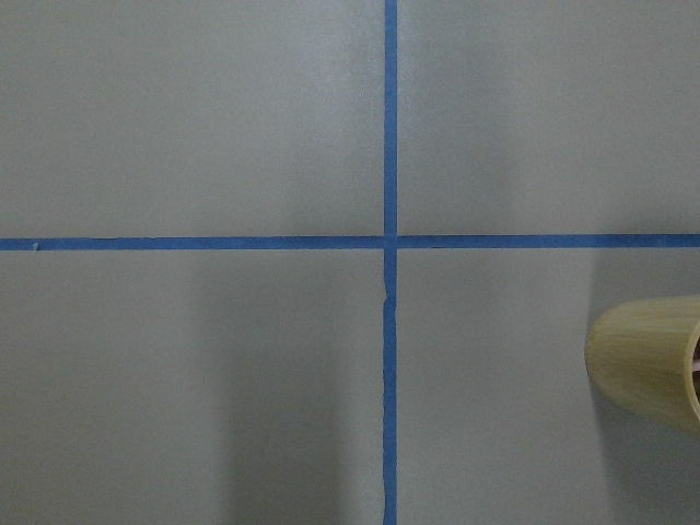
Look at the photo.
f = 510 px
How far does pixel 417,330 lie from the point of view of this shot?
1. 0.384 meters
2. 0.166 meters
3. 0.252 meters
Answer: 1
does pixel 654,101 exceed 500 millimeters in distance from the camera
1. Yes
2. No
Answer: 2
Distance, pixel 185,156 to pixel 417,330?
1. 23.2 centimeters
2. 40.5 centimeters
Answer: 1
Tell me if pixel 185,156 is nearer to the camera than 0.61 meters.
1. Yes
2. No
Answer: 1
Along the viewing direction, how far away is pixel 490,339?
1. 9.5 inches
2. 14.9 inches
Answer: 2
